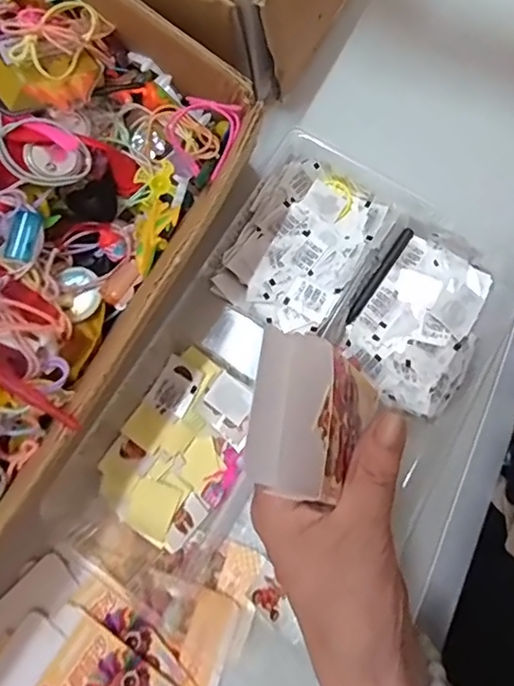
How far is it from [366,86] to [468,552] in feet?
1.249

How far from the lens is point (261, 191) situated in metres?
0.387

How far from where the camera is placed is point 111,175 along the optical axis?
1.104ft

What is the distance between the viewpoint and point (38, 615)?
1.441 feet

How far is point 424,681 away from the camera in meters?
0.305

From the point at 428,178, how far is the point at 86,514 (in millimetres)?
380

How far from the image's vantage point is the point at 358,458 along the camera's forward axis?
0.896ft

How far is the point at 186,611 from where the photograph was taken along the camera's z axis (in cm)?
43.3

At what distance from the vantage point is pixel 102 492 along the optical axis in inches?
17.46

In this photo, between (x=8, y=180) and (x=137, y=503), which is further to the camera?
(x=137, y=503)

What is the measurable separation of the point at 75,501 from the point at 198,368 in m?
0.122

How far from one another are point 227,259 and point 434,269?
161 millimetres

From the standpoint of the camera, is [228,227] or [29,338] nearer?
[29,338]

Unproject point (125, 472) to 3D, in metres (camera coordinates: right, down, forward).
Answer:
(-0.087, 0.077, 0.422)

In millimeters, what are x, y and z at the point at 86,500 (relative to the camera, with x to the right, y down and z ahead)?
(-116, 98, 444)

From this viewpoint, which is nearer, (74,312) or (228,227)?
(74,312)

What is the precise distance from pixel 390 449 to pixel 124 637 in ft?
0.822

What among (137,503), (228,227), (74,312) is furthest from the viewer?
(137,503)

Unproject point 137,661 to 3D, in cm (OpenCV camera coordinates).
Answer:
(-7.1, 18.7, 42.8)

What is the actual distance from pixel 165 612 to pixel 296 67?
39.5 cm

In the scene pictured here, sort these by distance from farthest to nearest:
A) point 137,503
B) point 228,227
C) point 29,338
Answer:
point 137,503
point 228,227
point 29,338

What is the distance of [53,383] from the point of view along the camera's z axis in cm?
31.3

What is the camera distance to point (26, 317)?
299 millimetres
